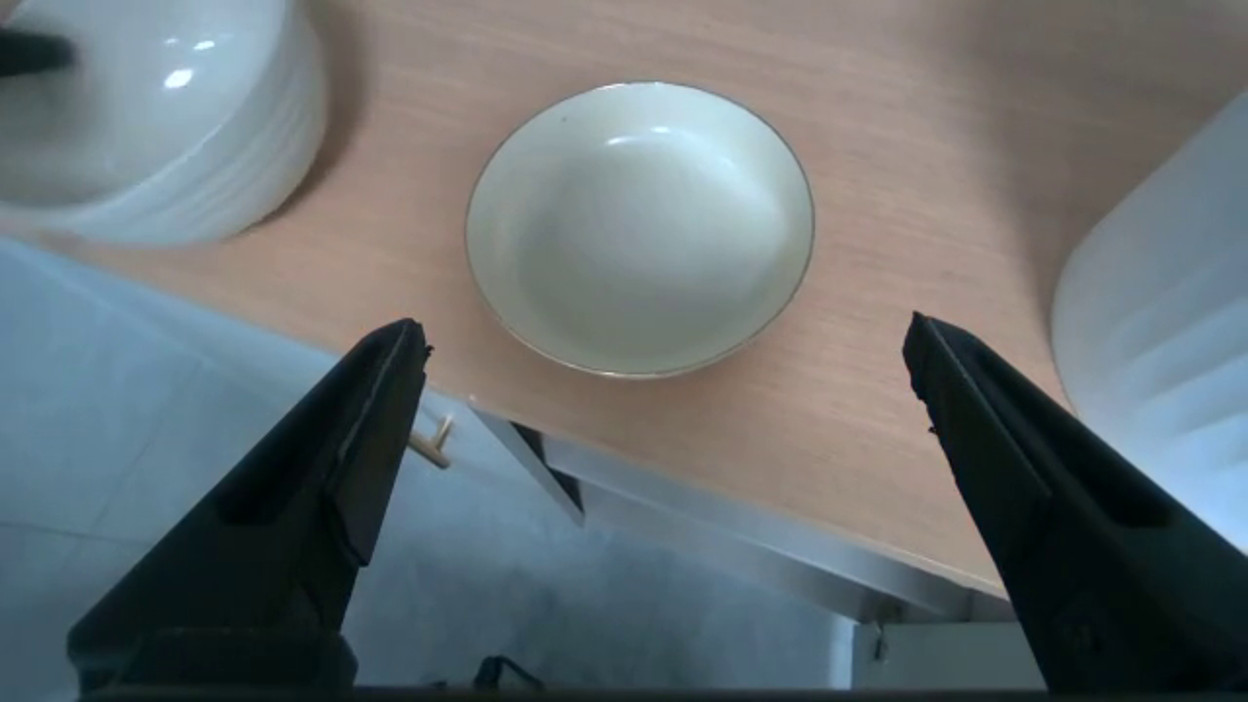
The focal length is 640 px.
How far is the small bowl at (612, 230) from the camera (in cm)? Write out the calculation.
True size ~ 14.8 cm
Edges: (467, 230), (812, 230)
Apparent size = 812 - 467 = 345 px
Distance = focal length * true size / apparent size = 640 * 14.8 / 345 = 27.5 cm
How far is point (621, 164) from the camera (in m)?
0.307
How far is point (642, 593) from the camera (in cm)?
95.2
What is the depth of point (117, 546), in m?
0.699
